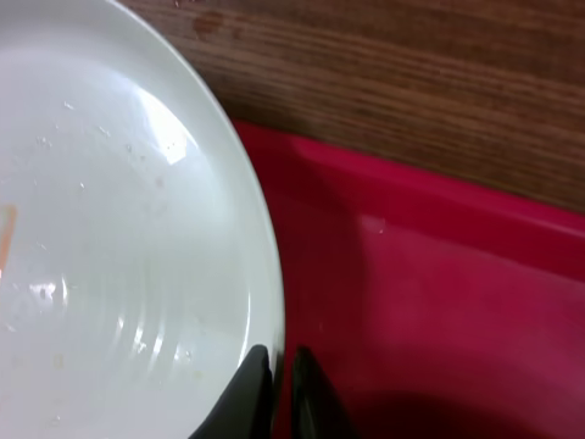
**Question:** Which would the camera see as farther away: pixel (460, 31) or pixel (528, 215)? Answer in a sentence.
**Answer:** That would be pixel (460, 31).

**Question:** Estimate the camera's range to the tray seen at (479, 318). Tell me briefly.
**Answer:** 0.115 metres, roughly.

**Question:** Estimate the camera's range to pixel (18, 153). Answer in a sentence.
**Answer:** The depth is 0.125 metres.

**Question:** I need the actual distance from pixel (460, 31) to the tray seen at (479, 318), not the on-screen one. Tell me briefly.
**Answer:** About 0.086 metres.

**Question:** How far away from the viewer does pixel (20, 109) sit? Tell me briefly.
**Answer:** Around 0.124 metres.

**Question:** How far away from the viewer does pixel (283, 56) sit? Tell me briefly.
**Answer:** Somewhere near 0.131 metres.

